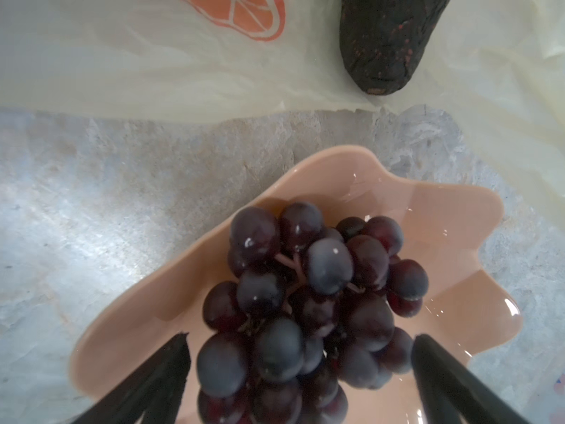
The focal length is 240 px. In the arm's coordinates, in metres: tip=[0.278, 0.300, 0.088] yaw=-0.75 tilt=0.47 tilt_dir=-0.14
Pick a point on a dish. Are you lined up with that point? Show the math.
Dish: at (457, 227)
Where the gripper would land: (306, 347)
Error right in the picture ~ 0.106 m
Error up in the picture ~ 0.033 m
Picture right, in the arm's axes = (cos(yaw), sin(yaw)) = (cos(-0.75), sin(-0.75)) = (0.732, -0.682)
Picture up, in the arm's axes = (-sin(yaw), cos(yaw)) = (0.682, 0.732)
Move = error right * picture right + error up * picture up = 0.106 * (0.732, -0.682) + 0.033 * (0.682, 0.732) = (0.100, -0.048) m
New position = tip + move = (0.278, 0.300) + (0.100, -0.048) = (0.378, 0.252) m
Distance to move = sqrt(0.100**2 + (-0.048)**2) = 0.111 m
Lined up (within 0.02 m)? 0.111 >= 0.02, so no
